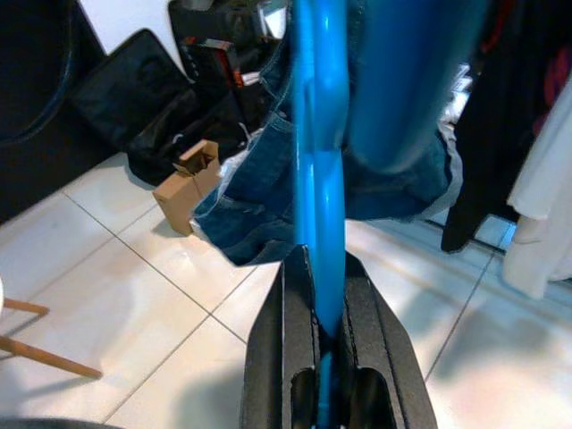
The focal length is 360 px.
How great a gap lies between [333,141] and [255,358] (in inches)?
2.09

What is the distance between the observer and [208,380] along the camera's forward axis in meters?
0.97

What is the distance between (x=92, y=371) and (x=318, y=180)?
119.4 cm

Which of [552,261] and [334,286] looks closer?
[334,286]

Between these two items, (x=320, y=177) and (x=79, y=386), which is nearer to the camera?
(x=320, y=177)

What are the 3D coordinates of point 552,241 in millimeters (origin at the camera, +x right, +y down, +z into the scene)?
(545, 66, 737)

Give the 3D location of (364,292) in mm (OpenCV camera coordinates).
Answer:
(17, 19, 80)

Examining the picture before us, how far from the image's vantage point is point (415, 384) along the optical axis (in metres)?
0.07

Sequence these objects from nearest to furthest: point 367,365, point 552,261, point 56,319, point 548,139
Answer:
point 367,365 < point 548,139 < point 552,261 < point 56,319

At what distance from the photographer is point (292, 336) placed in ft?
0.23

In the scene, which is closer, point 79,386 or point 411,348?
point 411,348

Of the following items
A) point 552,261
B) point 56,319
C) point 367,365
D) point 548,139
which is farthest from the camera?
point 56,319

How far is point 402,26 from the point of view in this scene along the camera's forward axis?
0.236 ft

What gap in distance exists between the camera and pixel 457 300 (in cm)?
100.3

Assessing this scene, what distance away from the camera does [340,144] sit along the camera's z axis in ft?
0.30

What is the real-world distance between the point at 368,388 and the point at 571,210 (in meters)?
0.80

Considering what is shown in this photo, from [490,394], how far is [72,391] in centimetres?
108.0

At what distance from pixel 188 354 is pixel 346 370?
42.41 inches

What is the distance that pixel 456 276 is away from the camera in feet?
3.47

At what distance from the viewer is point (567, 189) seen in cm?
62.9

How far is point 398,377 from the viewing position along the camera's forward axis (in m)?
0.07

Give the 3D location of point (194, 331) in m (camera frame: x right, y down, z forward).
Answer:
(-0.271, 0.362, 1.075)

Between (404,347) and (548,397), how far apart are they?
40.29 inches
